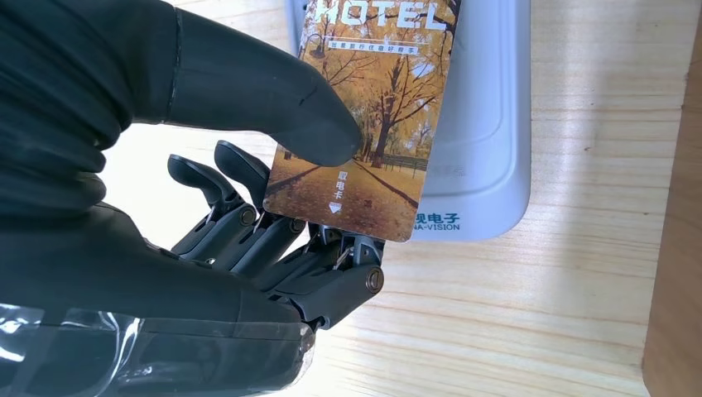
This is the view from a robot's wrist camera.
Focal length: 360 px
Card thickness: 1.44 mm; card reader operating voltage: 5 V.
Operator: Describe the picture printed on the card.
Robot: The card shows an autumn scene of trees with golden leaves lining a path.
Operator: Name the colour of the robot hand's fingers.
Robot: The robot hand's fingers are black.
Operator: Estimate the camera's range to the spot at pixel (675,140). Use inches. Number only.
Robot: 5.3
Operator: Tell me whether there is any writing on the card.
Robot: Yes, the card has writing on it, including the word HOTEL in large letters.
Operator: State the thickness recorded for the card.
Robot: 1.44 mm
